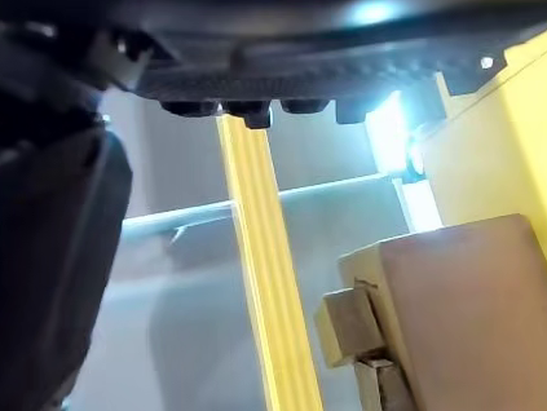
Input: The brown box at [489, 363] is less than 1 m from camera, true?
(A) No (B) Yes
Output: B
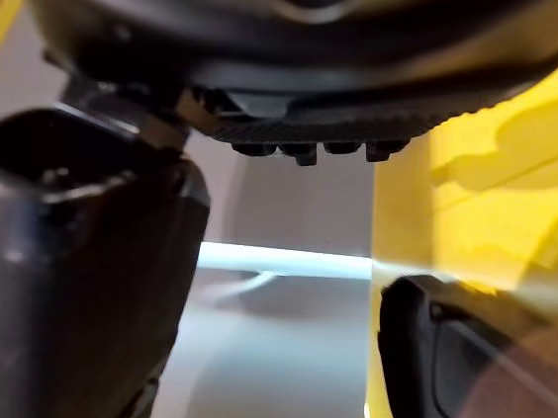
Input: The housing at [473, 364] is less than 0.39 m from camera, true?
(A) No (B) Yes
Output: B
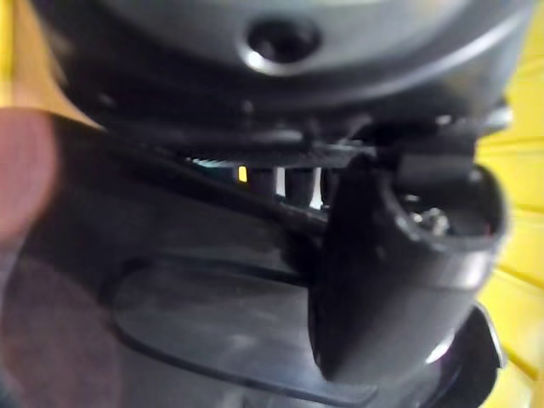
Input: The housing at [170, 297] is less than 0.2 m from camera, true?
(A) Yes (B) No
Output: A
